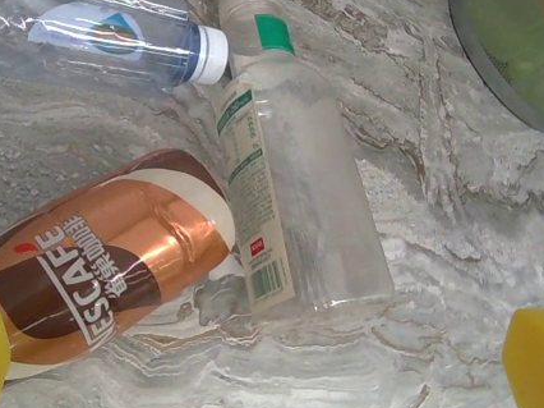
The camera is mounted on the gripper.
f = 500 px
Q1. On which side of the brown coffee bottle located at (75, 273), right or left as the camera sees it, should a brace go so it doesn't tip when the gripper pulls it sideways?
A1. Right

Q2. If crop_x is updated from the brown coffee bottle located at (75, 273)'s center x to the white-labelled bottle located at (310, 250)'s center x, does the crop move toward the left or right?
A2. Right

